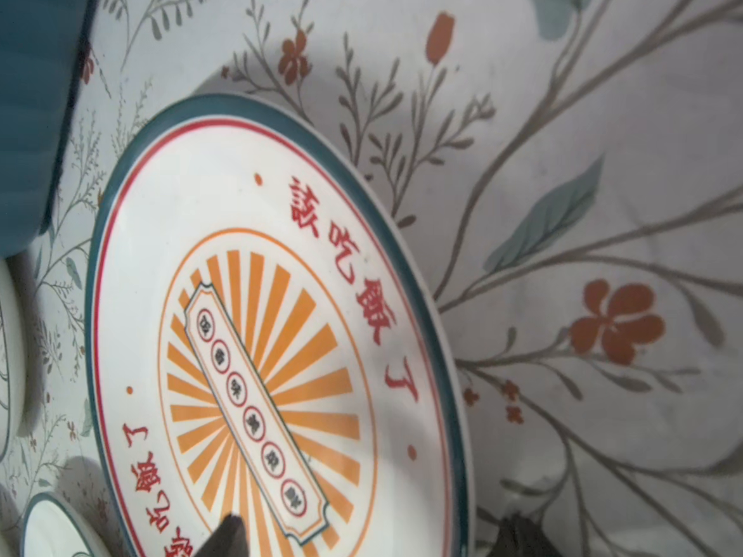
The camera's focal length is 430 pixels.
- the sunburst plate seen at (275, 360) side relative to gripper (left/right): Left.
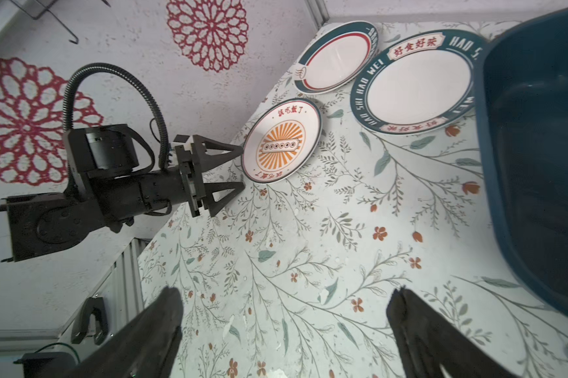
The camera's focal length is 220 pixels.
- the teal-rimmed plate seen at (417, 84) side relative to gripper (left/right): Right.
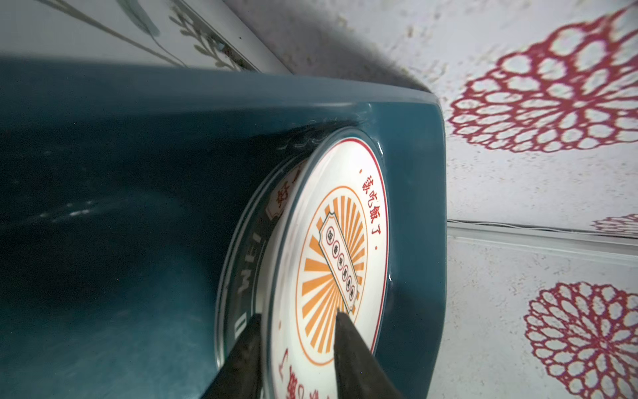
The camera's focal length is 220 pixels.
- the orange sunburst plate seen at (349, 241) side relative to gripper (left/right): Right.
